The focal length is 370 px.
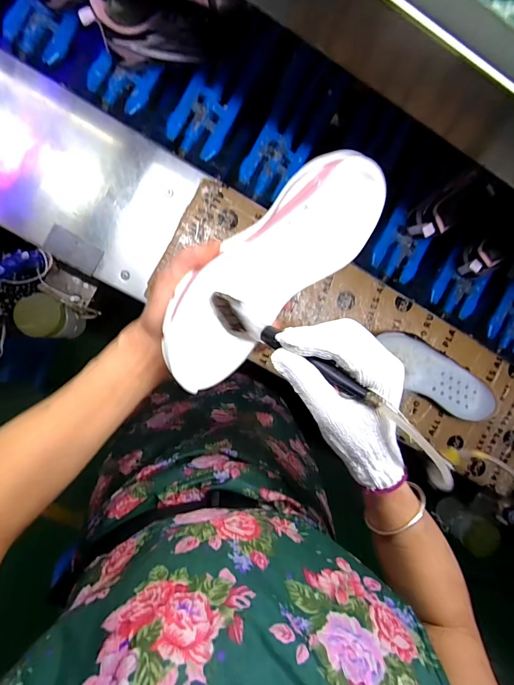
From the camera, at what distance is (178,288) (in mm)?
311

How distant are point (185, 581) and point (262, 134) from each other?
659 millimetres

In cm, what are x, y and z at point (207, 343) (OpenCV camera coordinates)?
(-4.5, 0.1, 33.7)

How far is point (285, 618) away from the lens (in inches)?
8.04

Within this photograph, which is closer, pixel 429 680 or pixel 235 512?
pixel 429 680

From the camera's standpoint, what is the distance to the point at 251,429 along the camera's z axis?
0.507 m

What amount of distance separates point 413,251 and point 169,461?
0.556 meters

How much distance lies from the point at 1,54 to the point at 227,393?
2.009 ft

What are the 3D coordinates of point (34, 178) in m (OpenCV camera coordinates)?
(-0.347, -0.255, 0.597)

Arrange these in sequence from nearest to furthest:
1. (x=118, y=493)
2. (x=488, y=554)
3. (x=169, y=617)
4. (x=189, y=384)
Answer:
(x=169, y=617) → (x=189, y=384) → (x=118, y=493) → (x=488, y=554)

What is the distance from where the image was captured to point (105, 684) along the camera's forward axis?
0.169 meters

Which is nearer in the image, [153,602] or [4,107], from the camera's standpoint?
[153,602]

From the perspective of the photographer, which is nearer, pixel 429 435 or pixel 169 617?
pixel 169 617

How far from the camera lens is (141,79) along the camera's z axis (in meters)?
0.615

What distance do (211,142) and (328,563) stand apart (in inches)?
25.21

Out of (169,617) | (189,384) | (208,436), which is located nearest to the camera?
(169,617)

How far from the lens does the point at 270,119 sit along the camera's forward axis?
2.127 ft

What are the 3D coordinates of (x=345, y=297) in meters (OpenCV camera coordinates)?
(0.156, -0.078, 0.648)

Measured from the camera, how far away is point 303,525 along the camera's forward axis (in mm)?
312

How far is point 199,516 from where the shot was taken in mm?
287

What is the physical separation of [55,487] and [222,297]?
8.75 inches

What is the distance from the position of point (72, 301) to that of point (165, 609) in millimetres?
556

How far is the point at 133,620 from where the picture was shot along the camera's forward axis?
0.192 metres
